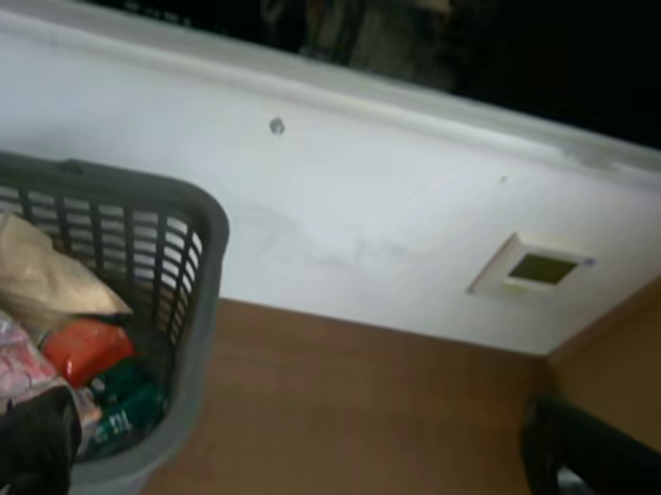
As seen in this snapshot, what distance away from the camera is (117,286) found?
1.818 feet

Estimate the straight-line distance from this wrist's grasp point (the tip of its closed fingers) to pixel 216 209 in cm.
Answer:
39.5

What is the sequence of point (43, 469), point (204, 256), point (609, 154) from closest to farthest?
point (43, 469), point (204, 256), point (609, 154)

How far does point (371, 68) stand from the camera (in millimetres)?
508

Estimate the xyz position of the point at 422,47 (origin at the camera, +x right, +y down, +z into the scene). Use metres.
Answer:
(0.100, -0.221, 0.498)

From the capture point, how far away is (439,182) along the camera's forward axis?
0.555 metres

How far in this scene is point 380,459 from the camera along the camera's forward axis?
618 millimetres

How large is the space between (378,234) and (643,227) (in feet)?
1.140

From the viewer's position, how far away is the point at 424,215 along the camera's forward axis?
0.594 m

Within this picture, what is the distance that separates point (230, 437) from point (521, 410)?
18.54 inches

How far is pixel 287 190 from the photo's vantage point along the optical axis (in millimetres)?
560

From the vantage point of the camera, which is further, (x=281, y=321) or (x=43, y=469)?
(x=281, y=321)

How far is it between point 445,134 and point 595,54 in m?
0.184

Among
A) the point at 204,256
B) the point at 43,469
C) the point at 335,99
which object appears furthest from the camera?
the point at 335,99

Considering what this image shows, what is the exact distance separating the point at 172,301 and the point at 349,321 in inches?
12.49

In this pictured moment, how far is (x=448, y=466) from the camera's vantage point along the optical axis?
0.642m

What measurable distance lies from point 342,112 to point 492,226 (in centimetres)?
26.5

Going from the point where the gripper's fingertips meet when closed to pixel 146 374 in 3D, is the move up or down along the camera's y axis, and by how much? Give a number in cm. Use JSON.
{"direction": "down", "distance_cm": 11.6}

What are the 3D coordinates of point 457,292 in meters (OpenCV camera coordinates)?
(0.197, 0.069, 0.709)

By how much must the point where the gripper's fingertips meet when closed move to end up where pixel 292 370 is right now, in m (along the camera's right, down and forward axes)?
(-0.051, 0.151, 0.577)

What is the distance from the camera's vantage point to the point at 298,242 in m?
0.628

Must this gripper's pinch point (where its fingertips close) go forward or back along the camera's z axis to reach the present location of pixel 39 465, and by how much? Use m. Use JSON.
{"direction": "back", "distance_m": 0.017}

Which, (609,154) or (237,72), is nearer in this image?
(237,72)

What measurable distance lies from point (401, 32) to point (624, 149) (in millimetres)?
310

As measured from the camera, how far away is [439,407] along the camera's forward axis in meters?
0.703

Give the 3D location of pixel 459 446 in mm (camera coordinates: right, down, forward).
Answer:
(188, 293, 669)
